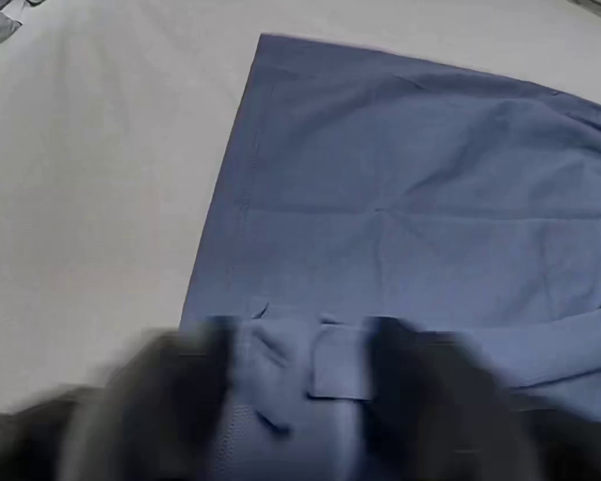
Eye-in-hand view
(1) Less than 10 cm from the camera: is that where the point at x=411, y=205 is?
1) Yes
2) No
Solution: 2) No
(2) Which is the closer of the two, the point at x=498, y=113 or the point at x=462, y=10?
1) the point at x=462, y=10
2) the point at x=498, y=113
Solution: 2) the point at x=498, y=113
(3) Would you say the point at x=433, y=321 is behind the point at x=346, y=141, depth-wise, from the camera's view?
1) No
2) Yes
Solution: 1) No
